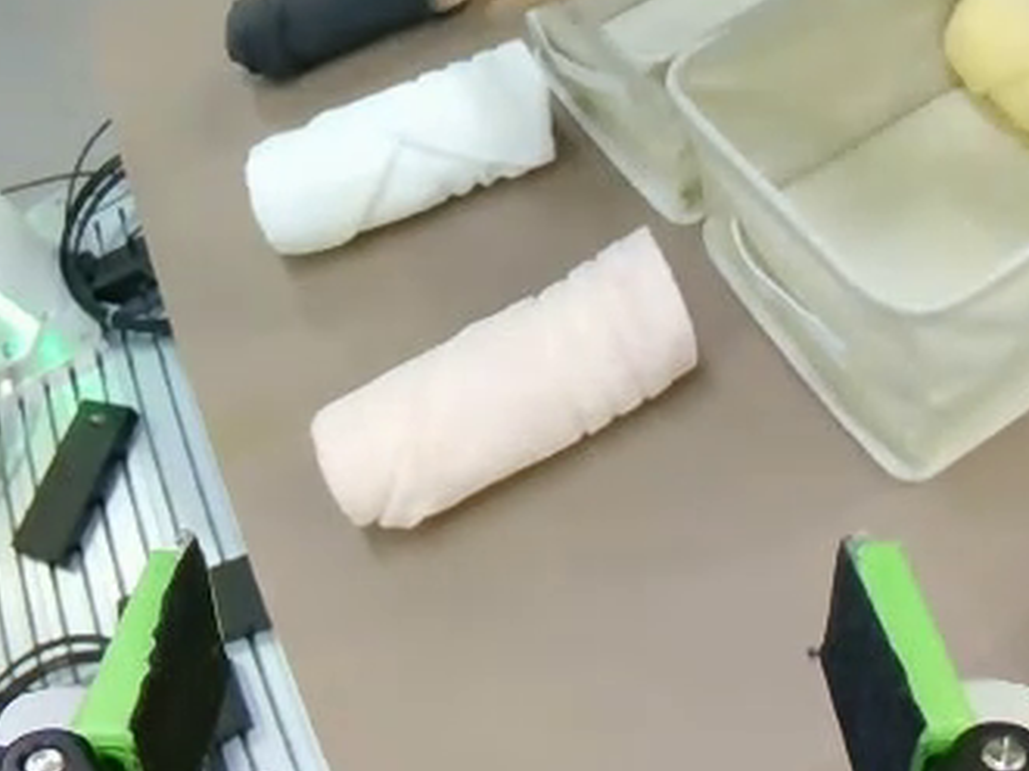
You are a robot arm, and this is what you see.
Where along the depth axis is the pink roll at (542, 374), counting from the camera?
~59.1 cm.
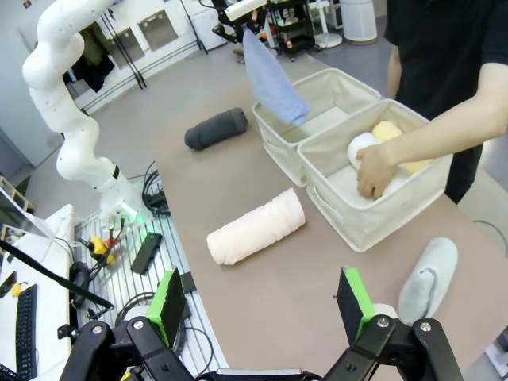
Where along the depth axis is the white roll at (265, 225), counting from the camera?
~59.1 cm.
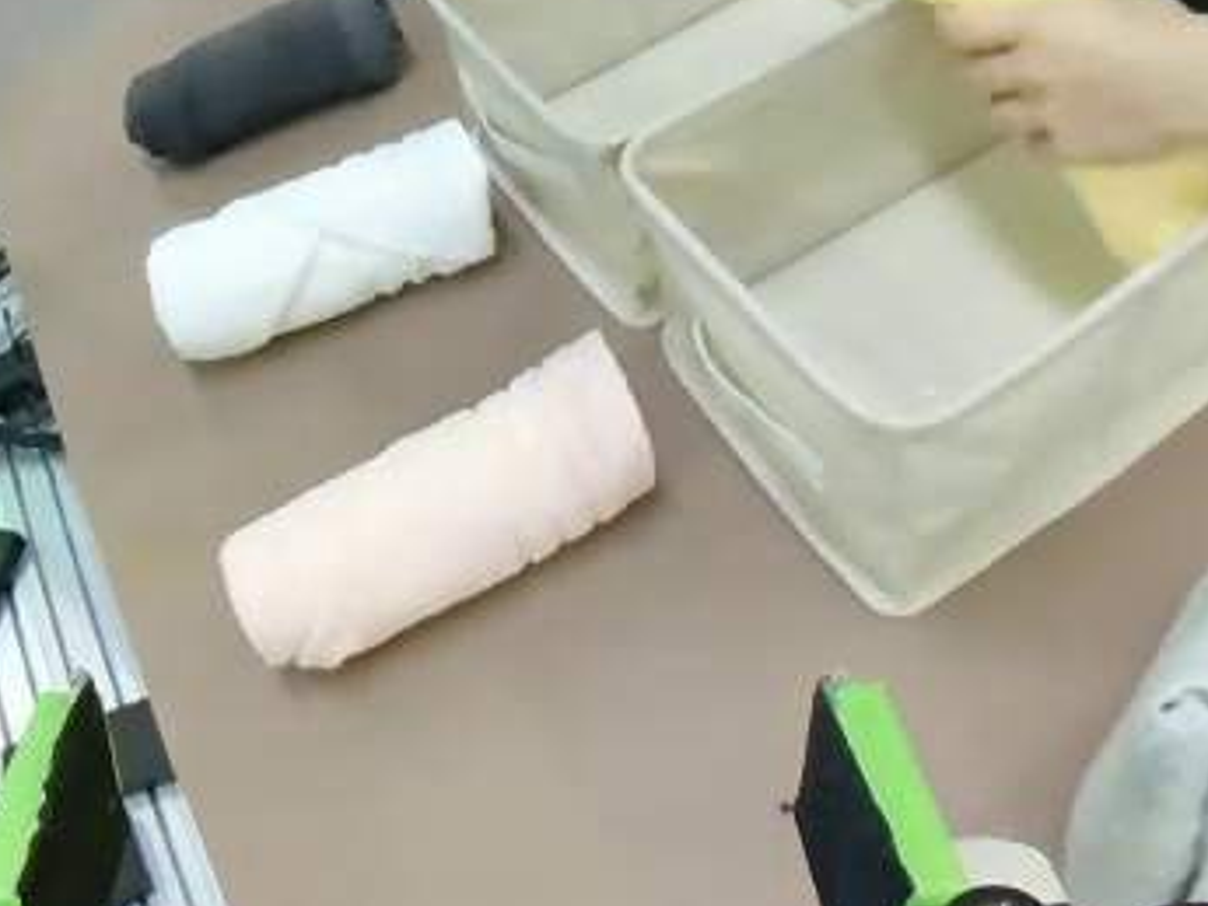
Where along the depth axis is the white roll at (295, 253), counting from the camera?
~73.3 cm.
